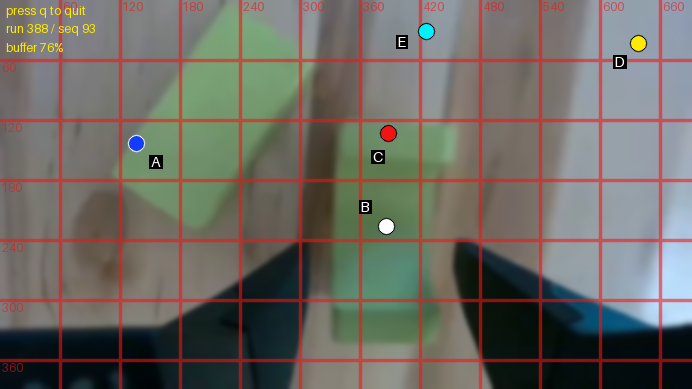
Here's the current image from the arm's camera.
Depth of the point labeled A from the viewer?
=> I'd estimate 99 millimetres.
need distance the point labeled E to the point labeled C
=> 43 millimetres or so.
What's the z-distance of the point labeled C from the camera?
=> 97 millimetres.
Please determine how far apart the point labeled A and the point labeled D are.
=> They're about 165 millimetres apart.
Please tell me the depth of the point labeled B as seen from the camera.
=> Maybe 106 millimetres.
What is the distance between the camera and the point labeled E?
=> Approximately 114 millimetres.
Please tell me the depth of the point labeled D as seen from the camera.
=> I'd say 119 millimetres.
